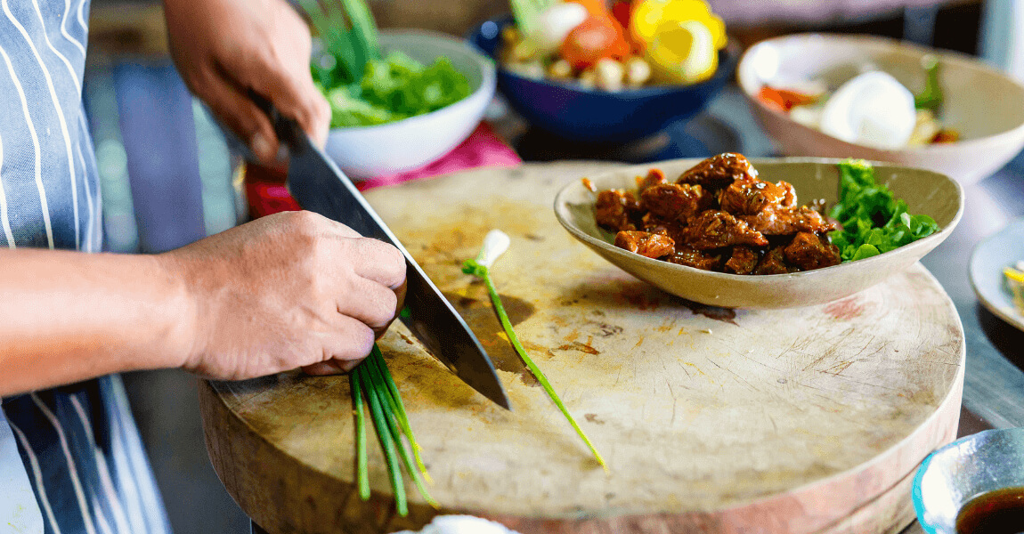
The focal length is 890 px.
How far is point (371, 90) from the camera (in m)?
0.830
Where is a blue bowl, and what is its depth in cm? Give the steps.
Pixel: (599, 104)
Opposite edges: (499, 88), (702, 109)
Size in the image = √((702 − 499)² + (109 − 88)²) = 204 px
Physical size ≈ 18.2 cm
Depth = focal length × physical size ÷ size in the image = 890 × 18.2 ÷ 204 = 79.4 cm
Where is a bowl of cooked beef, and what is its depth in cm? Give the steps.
Pixel: (761, 224)
Opposite edges: (564, 224), (957, 221)
Size in the image = √((957 − 564)² + (224 − 221)²) = 393 px
Physical size ≈ 22.4 cm
Depth = focal length × physical size ÷ size in the image = 890 × 22.4 ÷ 393 = 50.7 cm
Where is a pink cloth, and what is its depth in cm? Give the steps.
Pixel: (449, 164)
Opposite edges: (247, 200), (510, 148)
Size in the image = √((510 − 247)² + (200 − 148)²) = 268 px
Physical size ≈ 24.2 cm
Depth = focal length × physical size ÷ size in the image = 890 × 24.2 ÷ 268 = 80.4 cm
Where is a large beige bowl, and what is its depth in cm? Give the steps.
Pixel: (770, 287)
Opposite edges: (577, 238), (954, 225)
Size in the image = √((954 − 577)² + (238 − 225)²) = 377 px
Physical size ≈ 21.0 cm
Depth = focal length × physical size ÷ size in the image = 890 × 21.0 ÷ 377 = 49.6 cm
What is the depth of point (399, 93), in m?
0.821
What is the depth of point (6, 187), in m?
0.478
